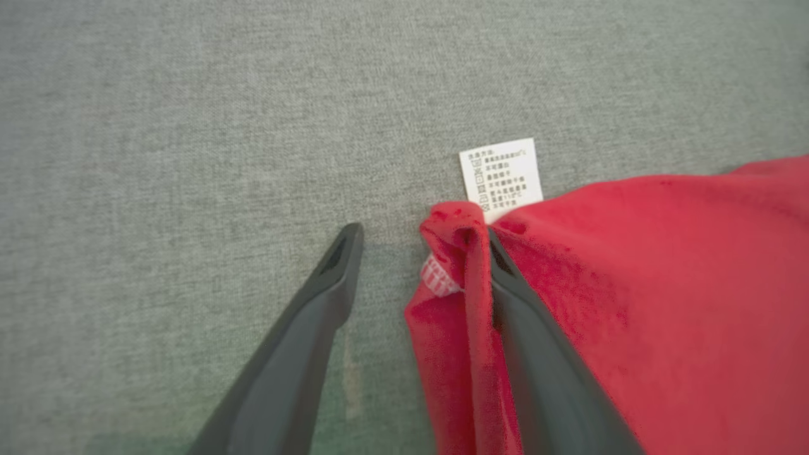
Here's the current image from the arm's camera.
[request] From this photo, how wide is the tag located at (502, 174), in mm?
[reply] 27 millimeters
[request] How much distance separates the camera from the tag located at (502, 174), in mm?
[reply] 106 millimeters
